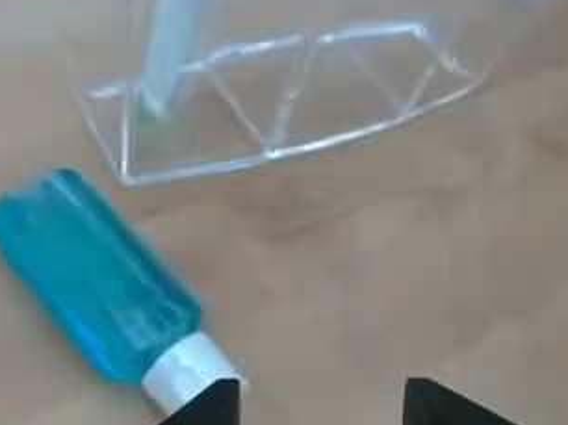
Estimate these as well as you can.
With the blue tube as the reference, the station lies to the right in the picture.
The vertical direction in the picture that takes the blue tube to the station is up.
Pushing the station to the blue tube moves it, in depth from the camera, closer
